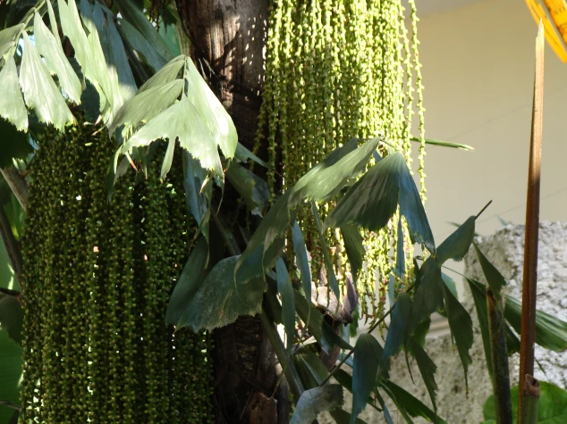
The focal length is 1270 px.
- If you measured straight from the large drooping leaf at (302, 195) to the cluster of hanging seeds at (105, 294) with a ruler, what would you get?
- 0.55 m
- distance camera the large drooping leaf at (302, 195)
- 2.74 m
